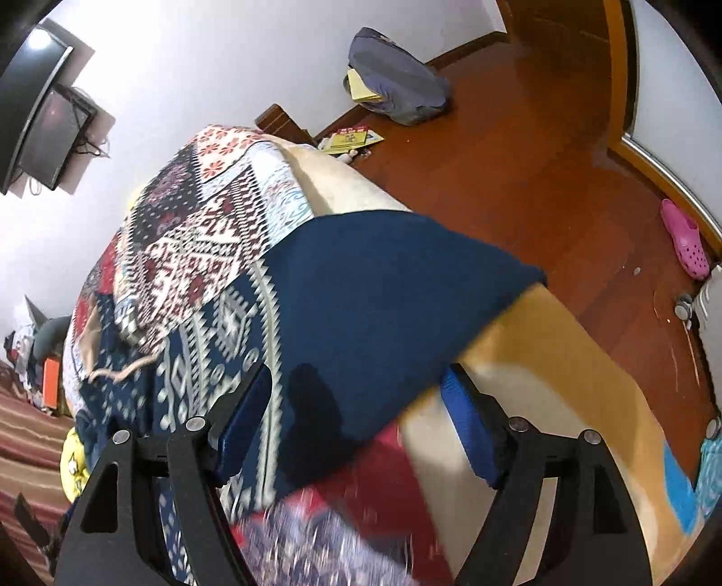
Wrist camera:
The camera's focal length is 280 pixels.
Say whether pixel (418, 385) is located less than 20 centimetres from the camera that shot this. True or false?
true
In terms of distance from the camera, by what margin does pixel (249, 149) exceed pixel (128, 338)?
Subtracting the depth of pixel (128, 338) from that of pixel (249, 149) gives 6.4 centimetres.
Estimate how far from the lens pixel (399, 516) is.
In this image, the depth of pixel (399, 516) is roughly 7.9 centimetres.
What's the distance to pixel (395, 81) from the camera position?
Pixel (395, 81) sits 80.5 centimetres from the camera.
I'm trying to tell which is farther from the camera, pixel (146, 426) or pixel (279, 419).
Seen from the camera, of pixel (146, 426) and pixel (279, 419) the further one is pixel (146, 426).
